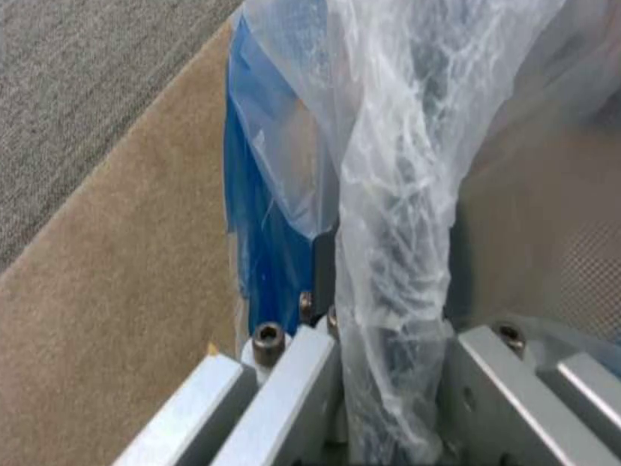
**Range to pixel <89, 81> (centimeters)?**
48.7 cm.

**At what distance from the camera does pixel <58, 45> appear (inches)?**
19.9 in.

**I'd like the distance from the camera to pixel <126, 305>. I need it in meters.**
0.389 m.

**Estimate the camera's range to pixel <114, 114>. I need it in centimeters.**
47.1 cm.

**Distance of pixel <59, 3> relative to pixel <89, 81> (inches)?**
5.1 in.

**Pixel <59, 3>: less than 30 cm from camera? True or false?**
False.

